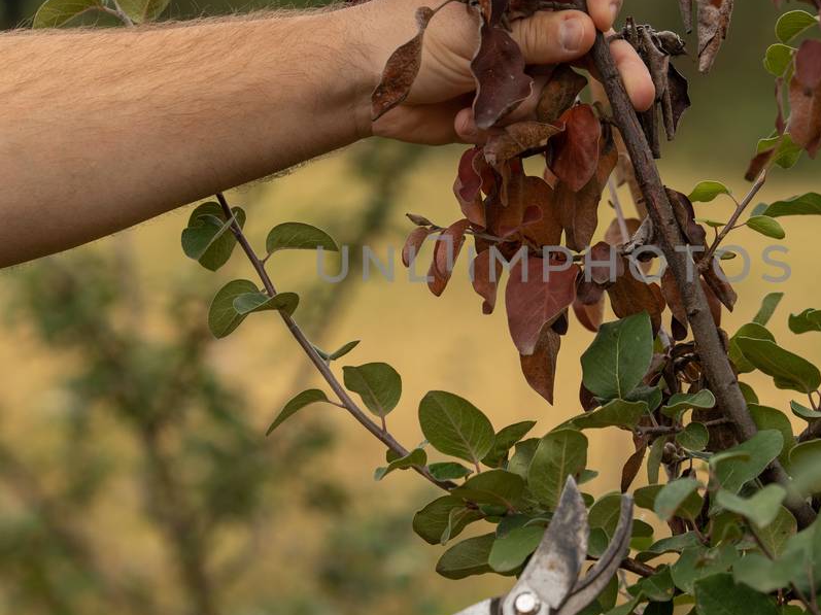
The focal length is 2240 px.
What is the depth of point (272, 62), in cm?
123.2
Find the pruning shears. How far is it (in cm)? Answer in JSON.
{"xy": [527, 609], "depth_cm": 98.2}
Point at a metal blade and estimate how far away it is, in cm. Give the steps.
Location: (559, 551)
Endpoints: (543, 601), (574, 480)
Apparent span = √((574 − 543)² + (601 − 480)²) = 125 px
Actual span ≈ 5.5 cm
Depth = focal length × actual span ÷ apparent span = 2240 × 5.5 ÷ 125 = 98.6 cm
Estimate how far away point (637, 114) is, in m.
1.076
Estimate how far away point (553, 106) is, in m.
1.080
